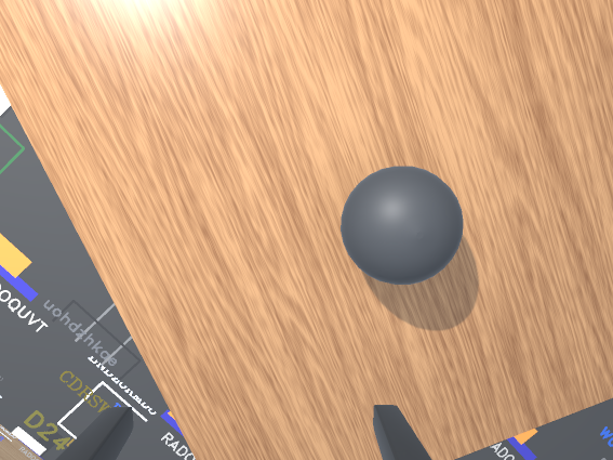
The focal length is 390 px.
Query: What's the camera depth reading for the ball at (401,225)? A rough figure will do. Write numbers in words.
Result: Nineteen centimetres.
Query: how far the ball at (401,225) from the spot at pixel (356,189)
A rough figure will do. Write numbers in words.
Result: Four centimetres.
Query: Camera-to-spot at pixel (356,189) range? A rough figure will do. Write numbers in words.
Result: Twenty-one centimetres.
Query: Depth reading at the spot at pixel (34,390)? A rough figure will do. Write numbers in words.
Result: Twenty-six centimetres.
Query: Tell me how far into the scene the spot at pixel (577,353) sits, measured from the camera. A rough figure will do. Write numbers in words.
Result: Twenty-eight centimetres.
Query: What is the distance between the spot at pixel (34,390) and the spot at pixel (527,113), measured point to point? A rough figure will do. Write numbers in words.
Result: Thirty-seven centimetres.
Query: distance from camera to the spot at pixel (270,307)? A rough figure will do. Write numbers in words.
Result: Twenty-six centimetres.
